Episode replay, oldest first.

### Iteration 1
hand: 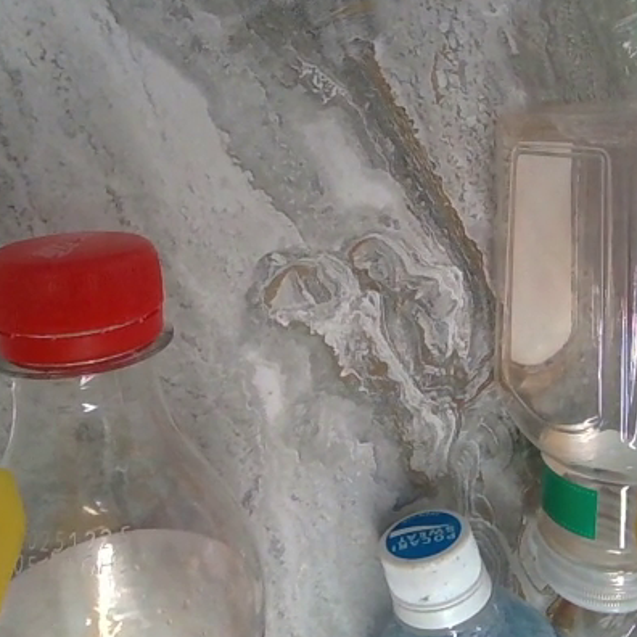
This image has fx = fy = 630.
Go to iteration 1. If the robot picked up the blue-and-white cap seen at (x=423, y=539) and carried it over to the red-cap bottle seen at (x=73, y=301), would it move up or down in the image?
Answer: up

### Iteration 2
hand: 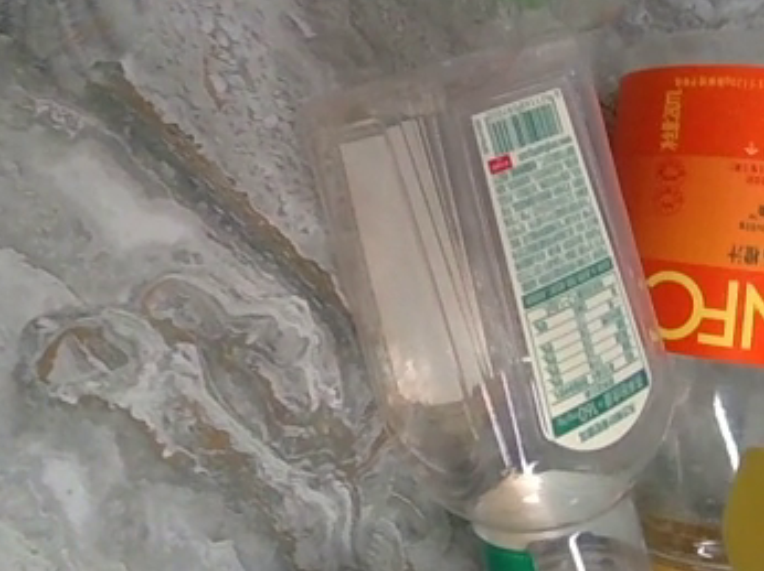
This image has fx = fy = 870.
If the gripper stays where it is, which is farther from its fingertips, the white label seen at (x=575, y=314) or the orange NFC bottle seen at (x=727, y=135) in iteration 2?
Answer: orange NFC bottle
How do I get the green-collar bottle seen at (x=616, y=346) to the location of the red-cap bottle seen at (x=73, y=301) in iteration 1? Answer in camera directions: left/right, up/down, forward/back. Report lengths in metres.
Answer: left by 0.118, then up by 0.015, then back by 0.063
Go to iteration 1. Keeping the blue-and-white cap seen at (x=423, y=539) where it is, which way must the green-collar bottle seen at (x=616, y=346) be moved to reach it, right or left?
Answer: left
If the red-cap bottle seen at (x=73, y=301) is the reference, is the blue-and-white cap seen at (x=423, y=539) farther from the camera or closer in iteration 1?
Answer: farther
